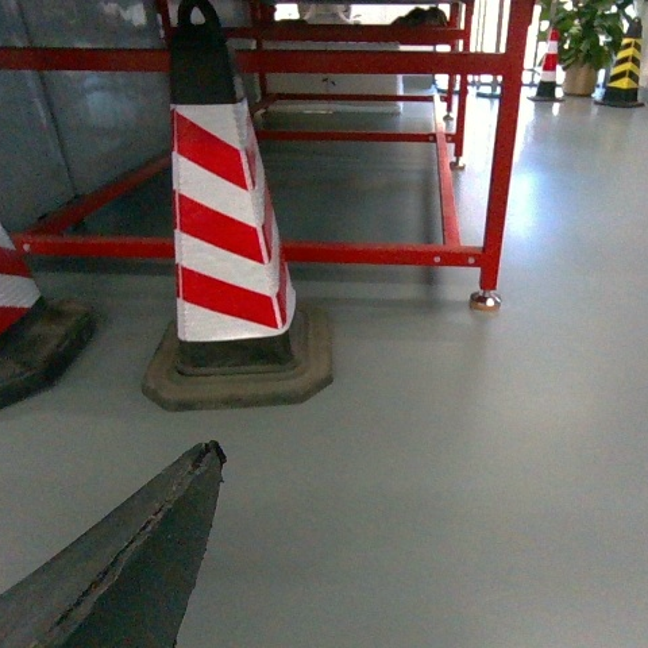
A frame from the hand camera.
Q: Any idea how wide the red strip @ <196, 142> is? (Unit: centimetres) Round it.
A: 5 cm.
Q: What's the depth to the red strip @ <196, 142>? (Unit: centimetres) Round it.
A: 89 cm.
